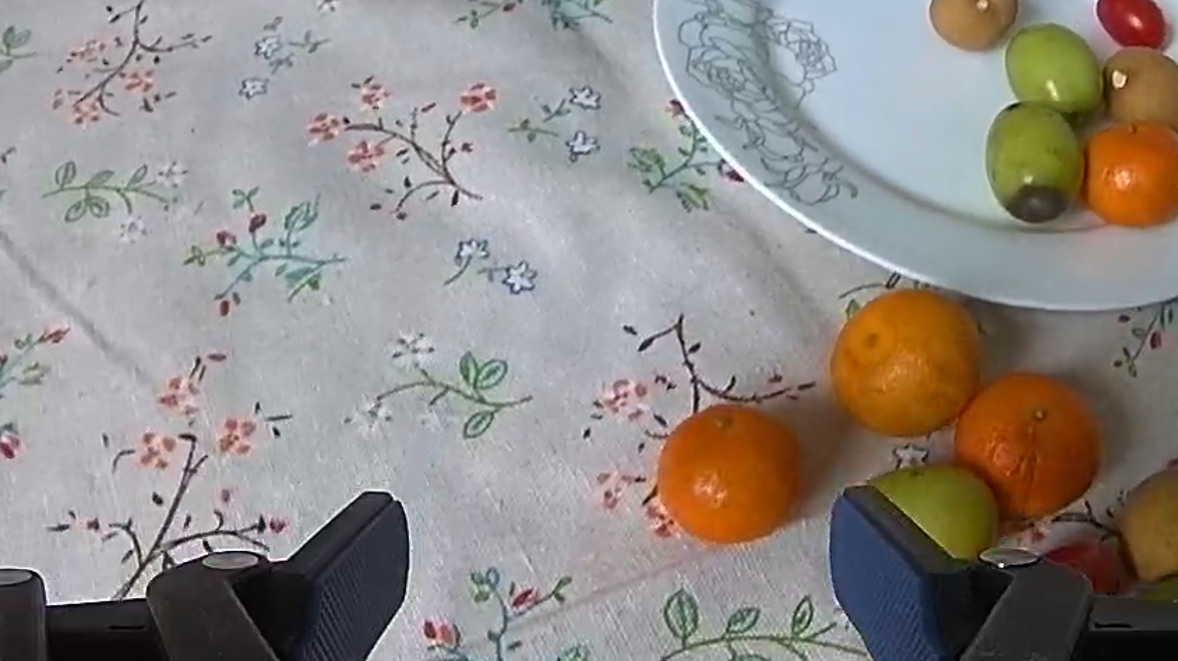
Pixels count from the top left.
Quick check: width of the orange at x=903, y=357 in meters?
0.03 m.
Along the viewing direction, how far away is the white plate at x=803, y=55 in meters?
0.31 m.
which is nearer, the cherry tomato at x=1128, y=17 or the orange at x=903, y=357
The orange.
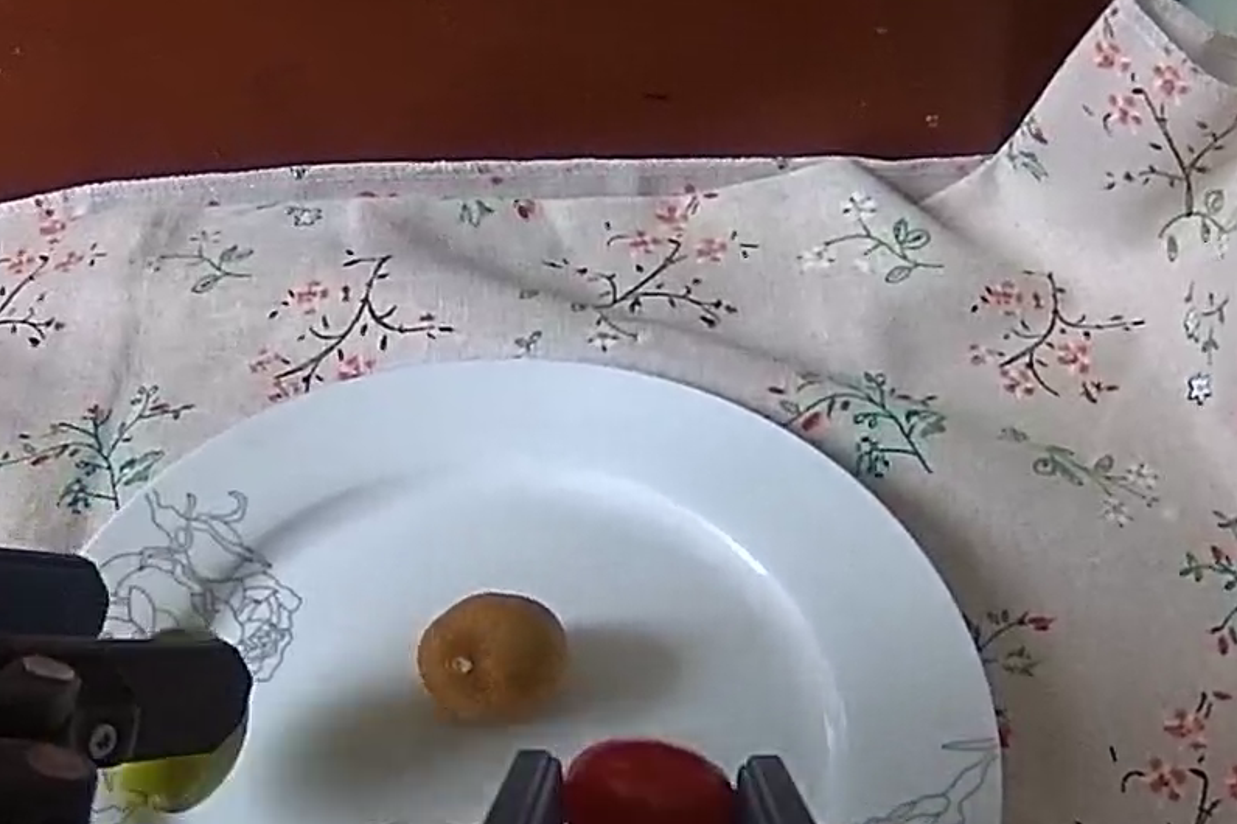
Quick check: width of the small brown fruit at x=488, y=659 in meters?
0.03 m.
Along the viewing direction, how far away is the plate at x=738, y=596 in meters?
0.26 m.
which is nearer, the small brown fruit at x=488, y=659 or the red fruit at x=636, y=799
The red fruit.
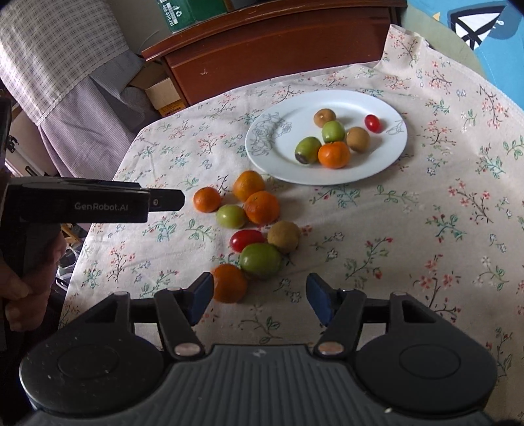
Along the viewing direction, how far away is the white plate at x=273, y=136 in meters?
0.31 m.
